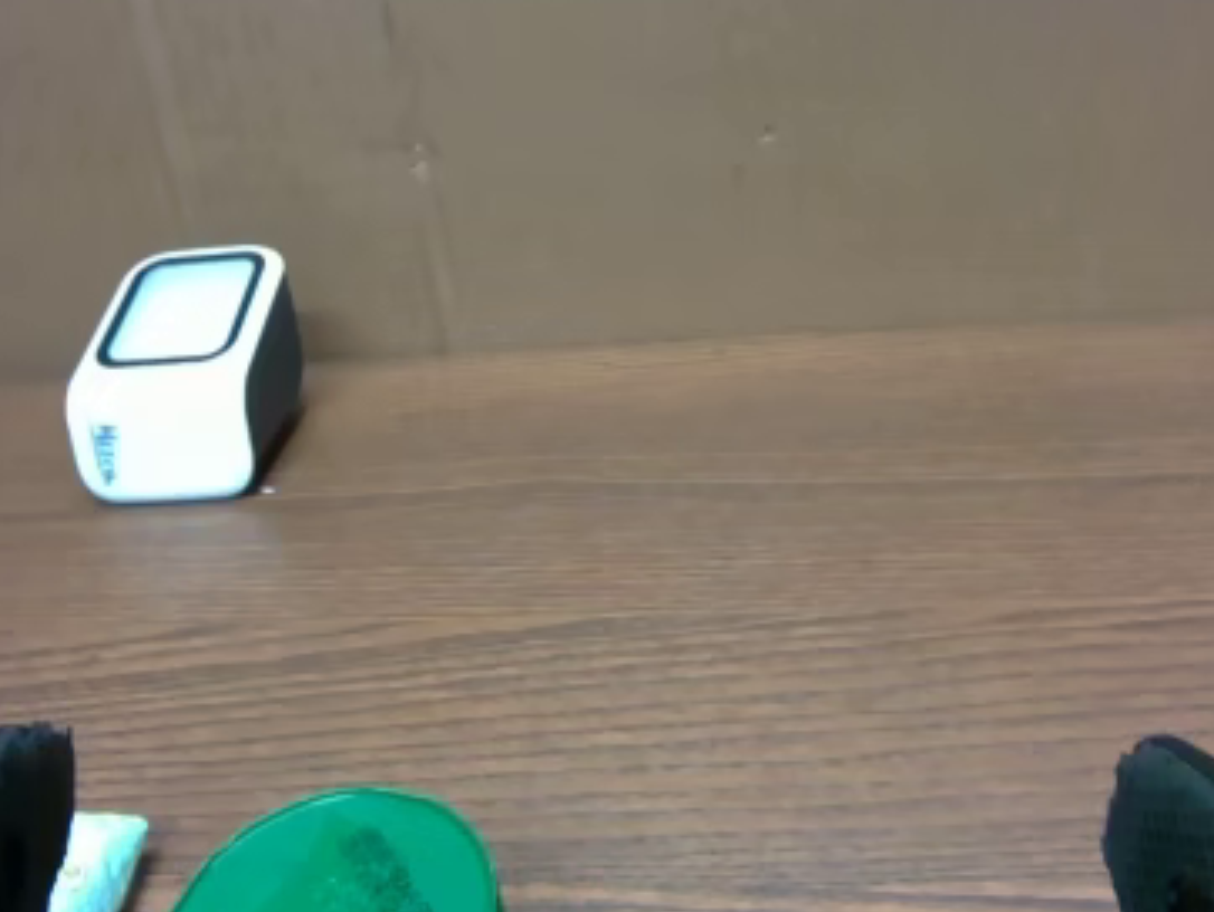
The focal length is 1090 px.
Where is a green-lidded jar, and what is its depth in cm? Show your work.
Pixel: (340, 906)
Opposite edges: (186, 891), (498, 891)
Size in the image = 498 − 186 = 312 px
Physical size ≈ 6.2 cm
Distance = focal length × physical size ÷ size in the image = 1090 × 6.2 ÷ 312 = 21.7 cm
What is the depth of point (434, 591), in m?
0.435
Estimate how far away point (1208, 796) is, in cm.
8.1
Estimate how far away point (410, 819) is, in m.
0.223
